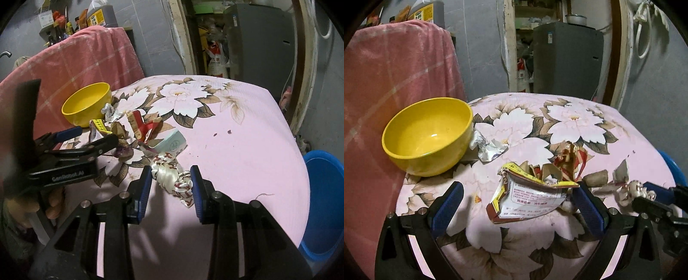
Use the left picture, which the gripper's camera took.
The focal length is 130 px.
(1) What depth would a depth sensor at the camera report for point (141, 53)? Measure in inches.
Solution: 22.3
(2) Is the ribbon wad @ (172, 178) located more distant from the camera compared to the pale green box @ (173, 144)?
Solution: nope
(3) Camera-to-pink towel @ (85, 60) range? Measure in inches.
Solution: 11.4
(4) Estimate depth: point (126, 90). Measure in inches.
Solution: 12.8
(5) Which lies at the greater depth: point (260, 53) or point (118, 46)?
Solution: point (260, 53)
